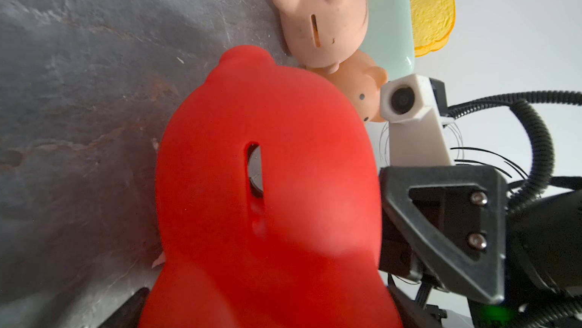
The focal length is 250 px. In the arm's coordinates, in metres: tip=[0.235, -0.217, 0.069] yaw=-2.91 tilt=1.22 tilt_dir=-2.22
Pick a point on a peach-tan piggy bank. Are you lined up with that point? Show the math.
Peach-tan piggy bank: pixel (320, 2)
Spot straight below the gripper: (146, 264)
Gap right in the picture ≈ 0.139 m
Gap up in the picture ≈ 0.208 m
Picture right, in the arm's axes = (cos(yaw), sin(yaw)) = (cos(-2.91), sin(-2.91)) = (-0.973, -0.230)
Picture up, in the arm's axes = (-sin(yaw), cos(yaw)) = (0.230, -0.973)
Move = gap right × picture right + gap up × picture up = 0.139 × (-0.973, -0.230) + 0.208 × (0.230, -0.973) = (-0.087, -0.234) m
Goal = tip + move = (0.235, -0.217) + (-0.087, -0.234) = (0.148, -0.451) m
Length of the move = √((-0.087)² + (-0.234)²) = 0.250 m
Lined up (within 0.02 m)? 0.250 ≥ 0.02, so no
